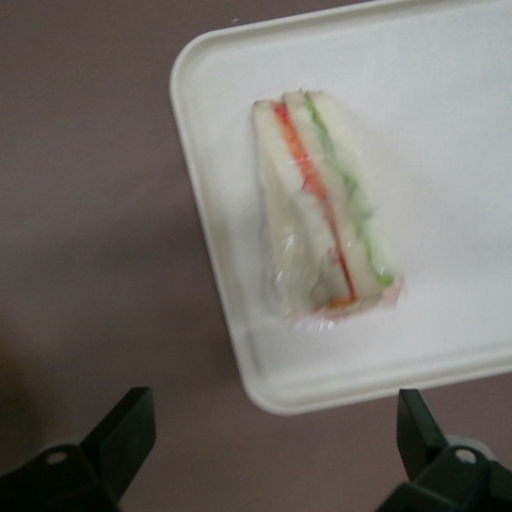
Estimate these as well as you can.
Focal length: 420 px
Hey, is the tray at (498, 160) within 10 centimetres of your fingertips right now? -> No.
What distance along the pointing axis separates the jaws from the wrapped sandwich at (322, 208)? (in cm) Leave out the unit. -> 12.3
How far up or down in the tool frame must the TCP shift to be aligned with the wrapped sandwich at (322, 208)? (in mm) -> up 68
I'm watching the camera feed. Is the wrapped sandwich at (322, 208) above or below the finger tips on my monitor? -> Above.
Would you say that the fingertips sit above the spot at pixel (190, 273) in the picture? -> No.
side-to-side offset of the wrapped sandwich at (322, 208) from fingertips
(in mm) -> right 21
